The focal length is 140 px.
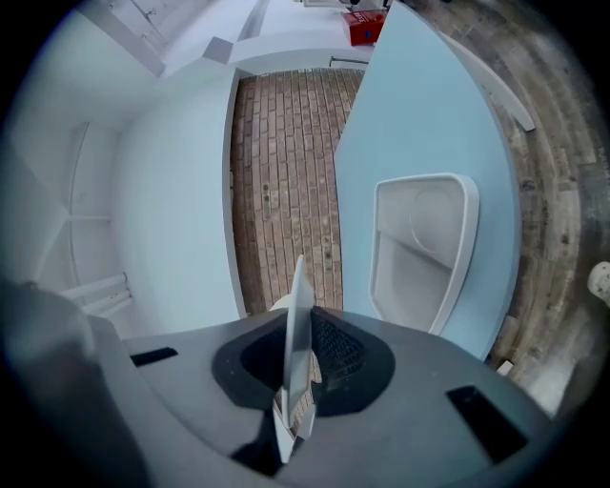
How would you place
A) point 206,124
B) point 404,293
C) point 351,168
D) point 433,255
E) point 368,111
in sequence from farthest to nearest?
1. point 206,124
2. point 351,168
3. point 368,111
4. point 404,293
5. point 433,255

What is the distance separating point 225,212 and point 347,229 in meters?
0.722

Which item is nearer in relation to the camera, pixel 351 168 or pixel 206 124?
pixel 351 168

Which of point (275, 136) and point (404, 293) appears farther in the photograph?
point (275, 136)

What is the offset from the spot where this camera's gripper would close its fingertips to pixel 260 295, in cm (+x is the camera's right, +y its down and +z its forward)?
(-33.0, 34.4, 87.6)

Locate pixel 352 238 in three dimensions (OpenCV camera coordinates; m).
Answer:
(0.212, -0.012, 0.662)

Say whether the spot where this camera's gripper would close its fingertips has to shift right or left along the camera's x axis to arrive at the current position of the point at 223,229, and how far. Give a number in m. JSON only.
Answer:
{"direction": "left", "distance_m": 0.492}

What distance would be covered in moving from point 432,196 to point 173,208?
1275 mm

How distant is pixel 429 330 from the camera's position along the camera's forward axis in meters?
0.165

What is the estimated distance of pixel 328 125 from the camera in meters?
0.842

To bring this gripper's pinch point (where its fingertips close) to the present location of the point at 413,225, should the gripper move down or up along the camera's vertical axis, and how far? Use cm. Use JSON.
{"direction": "up", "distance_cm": 8.0}

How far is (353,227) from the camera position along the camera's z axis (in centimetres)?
63.0

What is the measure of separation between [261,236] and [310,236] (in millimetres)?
323

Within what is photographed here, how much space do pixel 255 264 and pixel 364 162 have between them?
34.24 inches

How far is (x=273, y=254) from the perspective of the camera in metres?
0.947

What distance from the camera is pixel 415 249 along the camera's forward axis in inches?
8.34

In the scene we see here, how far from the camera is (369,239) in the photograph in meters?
0.459

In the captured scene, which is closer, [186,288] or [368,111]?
[368,111]

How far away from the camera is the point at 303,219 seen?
3.008 ft

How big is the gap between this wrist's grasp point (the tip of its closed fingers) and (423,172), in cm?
27.1

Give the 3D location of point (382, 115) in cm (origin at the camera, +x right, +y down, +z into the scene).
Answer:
(18.4, -30.5, 26.1)

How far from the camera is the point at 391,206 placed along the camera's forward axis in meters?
0.276

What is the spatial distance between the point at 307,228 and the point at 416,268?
749 millimetres

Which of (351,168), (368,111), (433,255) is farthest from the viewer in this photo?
(351,168)

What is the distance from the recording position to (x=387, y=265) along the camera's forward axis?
1.031 ft

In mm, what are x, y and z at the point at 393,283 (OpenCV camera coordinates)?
(193, 95, 290)

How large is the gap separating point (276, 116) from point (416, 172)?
109.1 cm
